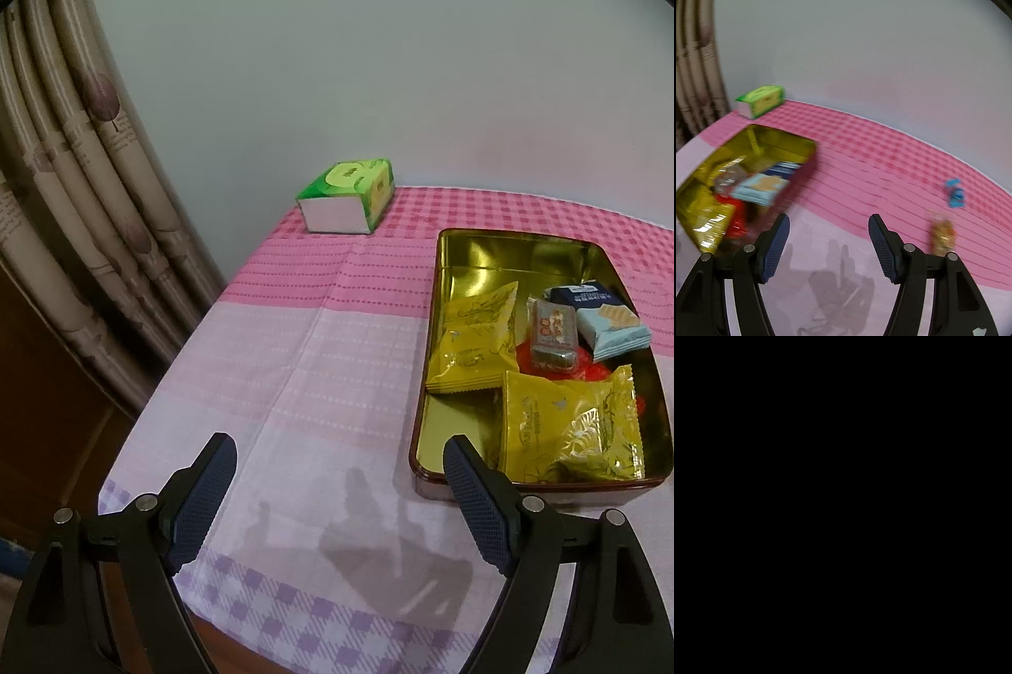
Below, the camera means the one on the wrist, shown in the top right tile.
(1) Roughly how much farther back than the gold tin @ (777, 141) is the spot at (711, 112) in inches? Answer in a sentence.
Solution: In this image, the spot at (711, 112) is behind the gold tin @ (777, 141) by roughly 12.9 in.
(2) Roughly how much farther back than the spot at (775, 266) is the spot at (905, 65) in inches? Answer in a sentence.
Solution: In this image, the spot at (905, 65) is behind the spot at (775, 266) by roughly 8.8 in.
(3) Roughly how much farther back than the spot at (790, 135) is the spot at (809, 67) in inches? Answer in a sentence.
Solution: In this image, the spot at (809, 67) is behind the spot at (790, 135) by roughly 4.9 in.
